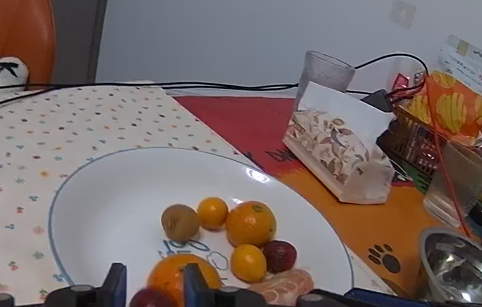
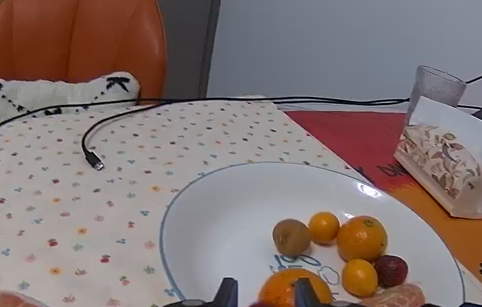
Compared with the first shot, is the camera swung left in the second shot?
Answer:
yes
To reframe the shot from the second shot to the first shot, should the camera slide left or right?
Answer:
right
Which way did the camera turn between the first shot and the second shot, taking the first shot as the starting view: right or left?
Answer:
left
